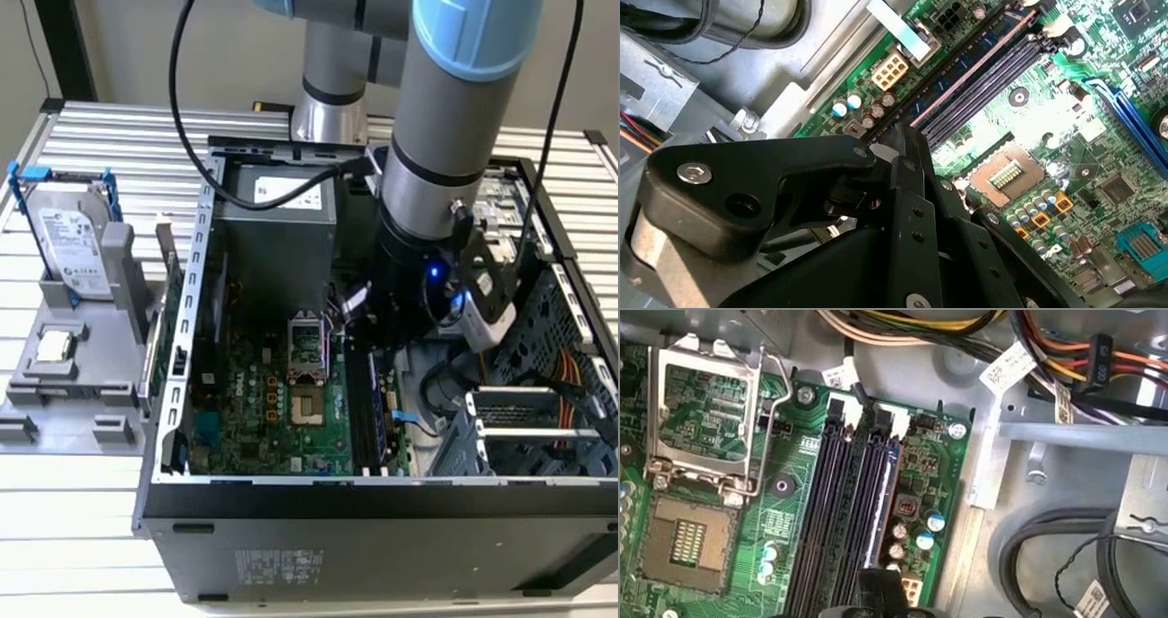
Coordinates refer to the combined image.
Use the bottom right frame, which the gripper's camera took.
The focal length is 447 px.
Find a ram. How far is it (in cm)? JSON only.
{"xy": [883, 496], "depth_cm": 18.8}
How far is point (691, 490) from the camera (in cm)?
20.8
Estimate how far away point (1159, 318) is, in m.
0.16
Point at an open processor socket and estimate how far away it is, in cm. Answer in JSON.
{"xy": [700, 541], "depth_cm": 21.1}
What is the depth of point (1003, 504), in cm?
22.7
